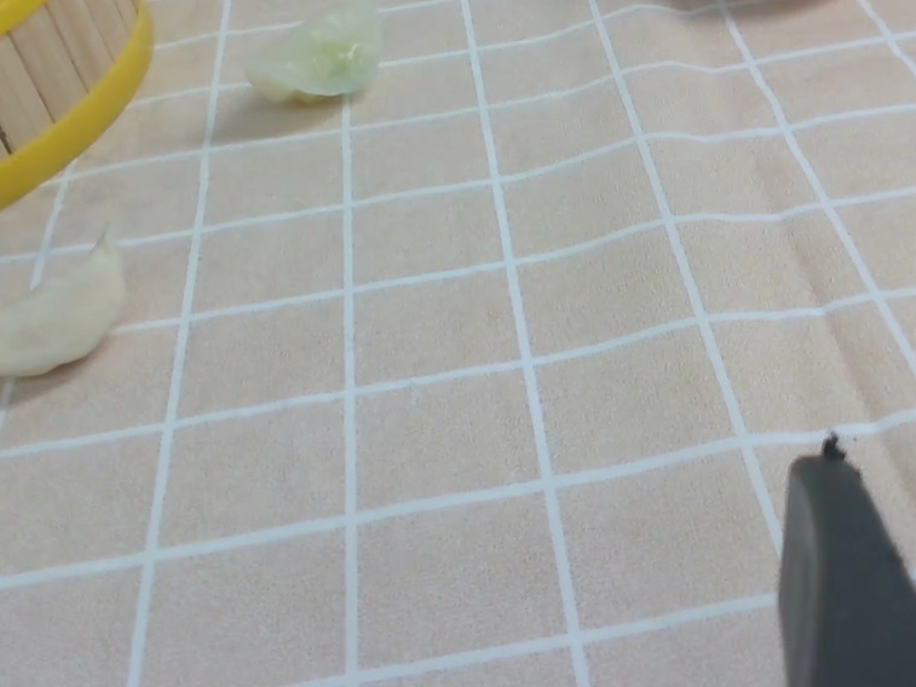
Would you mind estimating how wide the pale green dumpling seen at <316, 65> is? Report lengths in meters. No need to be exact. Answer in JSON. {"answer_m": 0.03}
